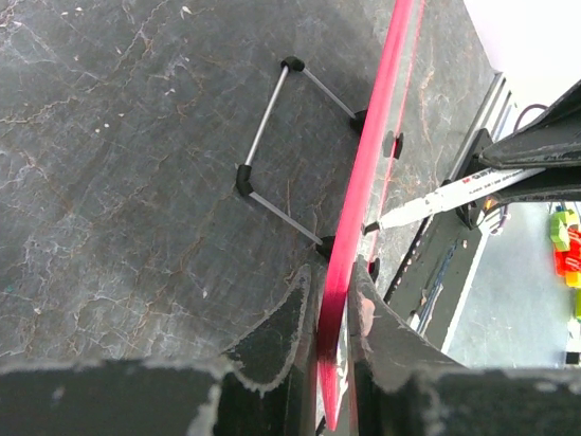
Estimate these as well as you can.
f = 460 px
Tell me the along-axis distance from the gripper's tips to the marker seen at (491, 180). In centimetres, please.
roughly 5.3 centimetres
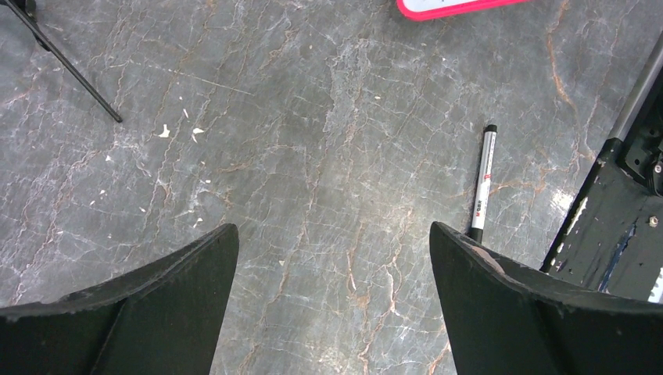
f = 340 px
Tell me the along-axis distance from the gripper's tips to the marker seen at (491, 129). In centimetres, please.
roughly 16.3 centimetres
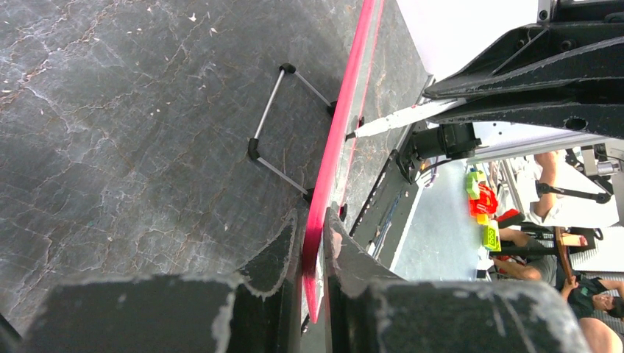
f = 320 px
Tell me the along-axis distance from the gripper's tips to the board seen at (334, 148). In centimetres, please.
roughly 1.1 centimetres
